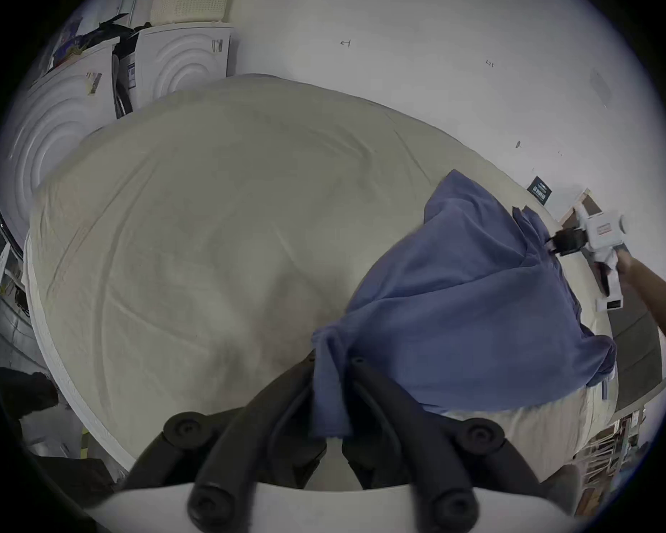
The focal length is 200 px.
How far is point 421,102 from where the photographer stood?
687 mm

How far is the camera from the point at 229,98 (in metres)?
0.33

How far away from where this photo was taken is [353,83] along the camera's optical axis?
71.0cm

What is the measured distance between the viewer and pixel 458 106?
0.63 meters

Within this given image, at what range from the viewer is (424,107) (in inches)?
27.53

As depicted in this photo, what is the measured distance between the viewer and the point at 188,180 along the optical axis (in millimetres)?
160

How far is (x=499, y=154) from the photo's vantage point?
2.310 feet

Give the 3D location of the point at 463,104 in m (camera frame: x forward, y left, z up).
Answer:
(0.610, -0.602, 0.750)

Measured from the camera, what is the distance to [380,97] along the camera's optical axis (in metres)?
0.73

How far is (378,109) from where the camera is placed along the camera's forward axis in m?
0.58
